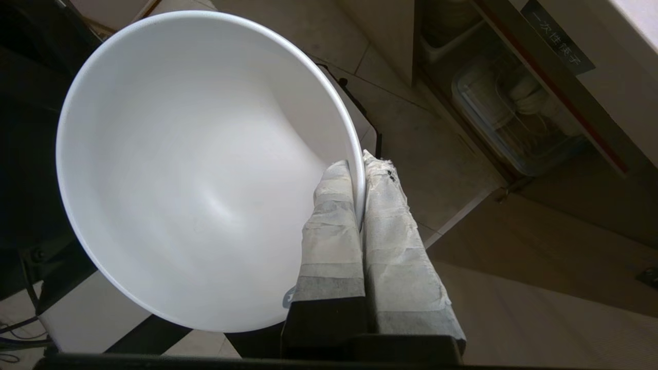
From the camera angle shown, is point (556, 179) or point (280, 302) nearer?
point (280, 302)

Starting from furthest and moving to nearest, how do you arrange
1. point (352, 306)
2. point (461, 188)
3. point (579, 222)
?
point (461, 188), point (579, 222), point (352, 306)

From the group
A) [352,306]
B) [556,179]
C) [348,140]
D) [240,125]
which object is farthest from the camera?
[556,179]

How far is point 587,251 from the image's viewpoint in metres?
0.448

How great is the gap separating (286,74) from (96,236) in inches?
3.93

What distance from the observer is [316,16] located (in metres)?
1.113

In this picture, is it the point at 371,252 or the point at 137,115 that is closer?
the point at 371,252

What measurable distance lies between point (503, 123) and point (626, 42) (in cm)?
63.4

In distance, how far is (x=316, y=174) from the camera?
0.154m

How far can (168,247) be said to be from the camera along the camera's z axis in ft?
0.498

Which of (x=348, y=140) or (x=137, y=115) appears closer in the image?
(x=348, y=140)

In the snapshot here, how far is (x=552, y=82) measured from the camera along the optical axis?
0.543m

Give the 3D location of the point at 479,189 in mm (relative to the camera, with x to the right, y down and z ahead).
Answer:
(479, 12, 1054)

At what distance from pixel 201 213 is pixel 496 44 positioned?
0.806m

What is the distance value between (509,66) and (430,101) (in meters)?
0.277

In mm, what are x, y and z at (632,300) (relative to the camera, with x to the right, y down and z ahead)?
(310, 118, 334)

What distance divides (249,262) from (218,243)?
1.8 centimetres

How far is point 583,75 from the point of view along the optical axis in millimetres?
253

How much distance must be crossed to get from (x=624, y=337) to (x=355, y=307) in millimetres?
382

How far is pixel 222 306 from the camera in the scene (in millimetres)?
142

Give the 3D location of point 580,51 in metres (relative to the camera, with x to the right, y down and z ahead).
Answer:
(0.180, -0.098, 0.235)

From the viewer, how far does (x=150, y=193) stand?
0.499 ft

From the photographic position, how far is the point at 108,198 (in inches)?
5.46
